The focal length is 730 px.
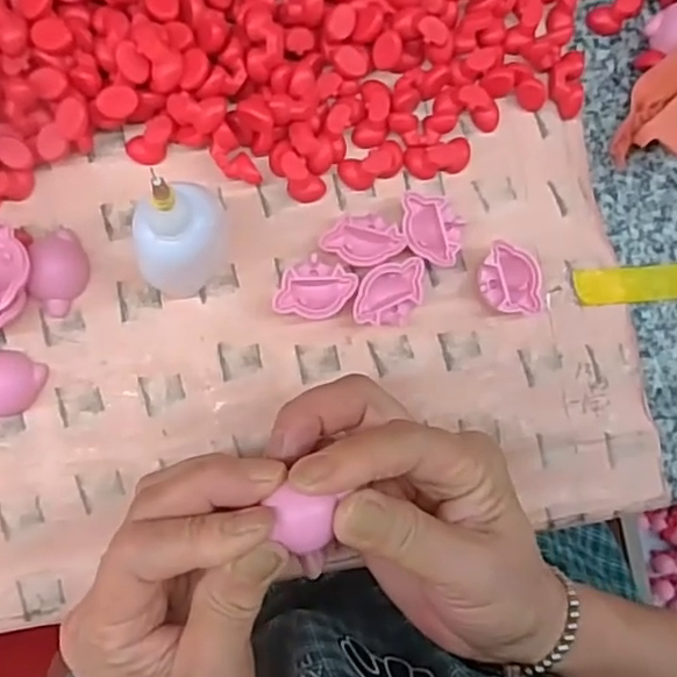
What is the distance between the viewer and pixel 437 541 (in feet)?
0.861

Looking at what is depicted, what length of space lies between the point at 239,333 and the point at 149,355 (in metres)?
0.041

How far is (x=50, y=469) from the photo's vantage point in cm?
32.2

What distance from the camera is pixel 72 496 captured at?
0.322 m

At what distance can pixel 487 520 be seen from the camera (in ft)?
0.908

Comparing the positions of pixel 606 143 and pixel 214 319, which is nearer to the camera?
pixel 214 319

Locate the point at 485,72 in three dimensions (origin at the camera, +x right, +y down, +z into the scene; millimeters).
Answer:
(70, -125, 349)

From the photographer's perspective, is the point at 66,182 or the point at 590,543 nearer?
the point at 66,182

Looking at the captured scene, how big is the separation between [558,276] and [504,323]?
0.037m

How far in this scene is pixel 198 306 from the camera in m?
0.334

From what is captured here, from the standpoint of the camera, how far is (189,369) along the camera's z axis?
1.086ft

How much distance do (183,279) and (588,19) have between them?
0.797ft

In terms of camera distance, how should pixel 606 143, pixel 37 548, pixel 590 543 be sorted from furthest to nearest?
pixel 590 543 > pixel 606 143 > pixel 37 548

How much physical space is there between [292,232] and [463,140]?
0.093 m

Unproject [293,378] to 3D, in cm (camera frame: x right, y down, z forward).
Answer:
(-2.1, 1.9, 33.5)

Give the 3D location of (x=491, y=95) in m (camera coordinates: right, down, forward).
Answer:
(0.073, -0.115, 0.352)

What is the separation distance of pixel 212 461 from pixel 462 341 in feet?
0.472

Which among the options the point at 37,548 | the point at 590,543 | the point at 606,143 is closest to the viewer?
the point at 37,548

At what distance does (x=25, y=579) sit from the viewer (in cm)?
32.0

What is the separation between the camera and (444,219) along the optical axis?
1.102ft

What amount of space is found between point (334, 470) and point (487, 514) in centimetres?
7.2

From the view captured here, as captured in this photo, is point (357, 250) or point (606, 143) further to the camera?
point (606, 143)

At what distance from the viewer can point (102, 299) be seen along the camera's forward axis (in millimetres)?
330
